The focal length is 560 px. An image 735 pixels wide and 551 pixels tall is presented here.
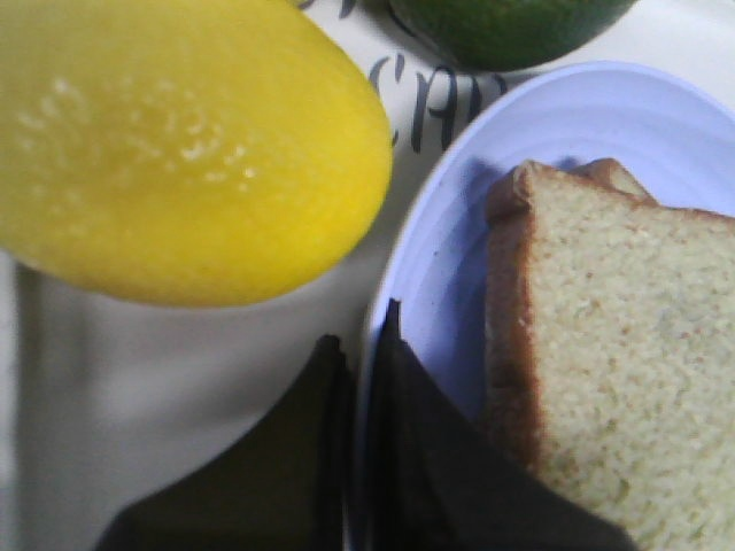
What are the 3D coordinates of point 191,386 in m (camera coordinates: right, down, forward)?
(-0.039, 0.030, 0.125)

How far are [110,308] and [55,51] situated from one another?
0.061 metres

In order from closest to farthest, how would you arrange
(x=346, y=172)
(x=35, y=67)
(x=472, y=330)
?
1. (x=35, y=67)
2. (x=346, y=172)
3. (x=472, y=330)

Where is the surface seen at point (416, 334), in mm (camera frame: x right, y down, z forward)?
(14, 24, 160)

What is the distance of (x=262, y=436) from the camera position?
0.080 metres

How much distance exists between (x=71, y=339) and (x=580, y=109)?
0.158 meters

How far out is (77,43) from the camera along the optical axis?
0.074 m

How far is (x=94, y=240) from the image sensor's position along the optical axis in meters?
0.082

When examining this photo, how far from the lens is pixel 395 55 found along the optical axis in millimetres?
174

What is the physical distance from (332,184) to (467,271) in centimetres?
8.7

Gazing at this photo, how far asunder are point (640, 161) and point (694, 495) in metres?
0.120

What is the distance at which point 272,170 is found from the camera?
0.287 ft

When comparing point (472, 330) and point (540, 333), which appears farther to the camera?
point (472, 330)

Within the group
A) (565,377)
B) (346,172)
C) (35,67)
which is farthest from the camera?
(565,377)

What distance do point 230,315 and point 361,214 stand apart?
0.048m

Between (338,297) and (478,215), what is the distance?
5.5cm

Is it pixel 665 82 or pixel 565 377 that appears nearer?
pixel 565 377

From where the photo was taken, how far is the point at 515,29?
146 mm

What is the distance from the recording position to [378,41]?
0.171m

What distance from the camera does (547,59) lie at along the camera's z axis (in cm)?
16.0

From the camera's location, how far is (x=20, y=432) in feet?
0.336

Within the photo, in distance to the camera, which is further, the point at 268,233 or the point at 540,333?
the point at 540,333

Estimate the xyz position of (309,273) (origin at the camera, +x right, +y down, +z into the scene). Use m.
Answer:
(-0.011, 0.004, 0.102)
